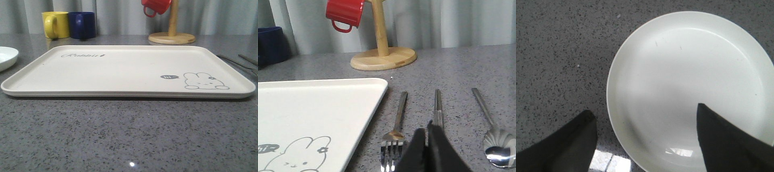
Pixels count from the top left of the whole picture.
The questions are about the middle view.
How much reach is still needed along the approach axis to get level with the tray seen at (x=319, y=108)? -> 24.7 centimetres
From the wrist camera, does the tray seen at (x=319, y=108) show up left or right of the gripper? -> left
